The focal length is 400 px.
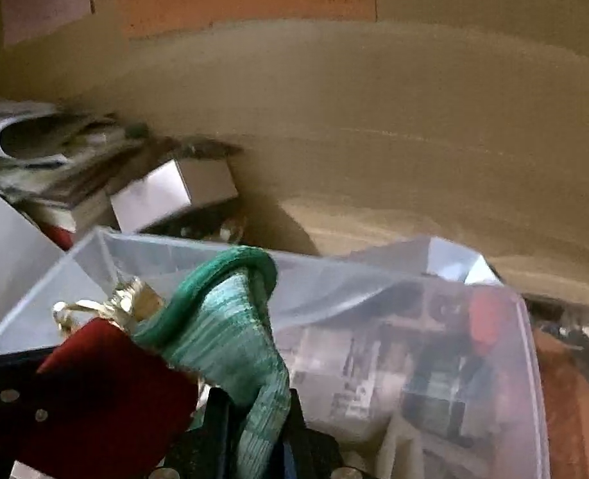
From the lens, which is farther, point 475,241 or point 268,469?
point 475,241

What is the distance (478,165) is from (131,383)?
0.803 ft

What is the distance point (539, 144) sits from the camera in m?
0.223

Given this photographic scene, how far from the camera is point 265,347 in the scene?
0.100 m

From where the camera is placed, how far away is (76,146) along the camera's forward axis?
10.81 inches

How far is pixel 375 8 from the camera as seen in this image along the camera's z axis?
0.724ft

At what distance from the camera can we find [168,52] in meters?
0.283

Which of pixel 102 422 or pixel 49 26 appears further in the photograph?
pixel 49 26

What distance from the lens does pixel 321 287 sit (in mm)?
212

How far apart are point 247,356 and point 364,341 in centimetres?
16.2

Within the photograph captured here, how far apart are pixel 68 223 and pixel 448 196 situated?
278 mm

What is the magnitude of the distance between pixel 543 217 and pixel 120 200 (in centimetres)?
30.9

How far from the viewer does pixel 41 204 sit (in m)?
0.259

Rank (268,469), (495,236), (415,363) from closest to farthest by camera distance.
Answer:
(268,469)
(415,363)
(495,236)

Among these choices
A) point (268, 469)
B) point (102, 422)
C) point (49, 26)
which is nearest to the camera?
point (268, 469)

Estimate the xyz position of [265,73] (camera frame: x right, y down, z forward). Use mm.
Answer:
(-18, -121, 270)

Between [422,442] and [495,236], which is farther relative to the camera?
[495,236]

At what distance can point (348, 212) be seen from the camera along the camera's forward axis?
30.5cm

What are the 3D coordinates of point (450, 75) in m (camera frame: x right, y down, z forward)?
(0.101, -0.108, 0.226)

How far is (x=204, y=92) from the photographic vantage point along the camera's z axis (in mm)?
293

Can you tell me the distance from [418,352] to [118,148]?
26.4cm

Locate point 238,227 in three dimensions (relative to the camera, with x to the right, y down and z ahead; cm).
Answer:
(-4.3, -0.9, 30.4)

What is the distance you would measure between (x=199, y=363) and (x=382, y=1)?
0.234 metres
